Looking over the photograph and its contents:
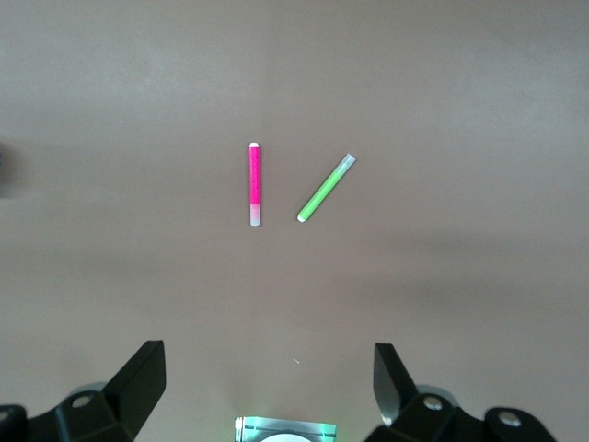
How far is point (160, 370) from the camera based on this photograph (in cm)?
14.5

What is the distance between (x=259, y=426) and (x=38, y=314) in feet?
1.52

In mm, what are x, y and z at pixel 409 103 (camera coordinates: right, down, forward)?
(174, -183, 545)

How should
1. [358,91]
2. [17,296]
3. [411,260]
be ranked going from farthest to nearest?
[17,296], [411,260], [358,91]

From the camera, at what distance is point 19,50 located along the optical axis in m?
0.55

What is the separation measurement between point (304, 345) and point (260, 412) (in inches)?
6.59

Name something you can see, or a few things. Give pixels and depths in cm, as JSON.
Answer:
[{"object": "magenta pen", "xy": [255, 185], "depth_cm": 57.1}]

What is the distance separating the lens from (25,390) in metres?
0.69

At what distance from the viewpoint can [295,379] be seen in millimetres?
662

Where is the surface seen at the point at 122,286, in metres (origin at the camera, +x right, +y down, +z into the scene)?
(-0.309, 0.114, 0.630)

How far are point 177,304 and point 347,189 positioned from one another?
0.36 m

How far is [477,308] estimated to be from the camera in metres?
0.62

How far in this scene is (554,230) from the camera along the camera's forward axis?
58.2cm

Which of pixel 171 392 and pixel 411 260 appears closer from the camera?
pixel 411 260

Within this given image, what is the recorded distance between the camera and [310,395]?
26.33 inches

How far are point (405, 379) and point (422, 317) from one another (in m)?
0.55

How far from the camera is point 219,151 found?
57.1cm

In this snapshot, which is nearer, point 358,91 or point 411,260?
point 358,91
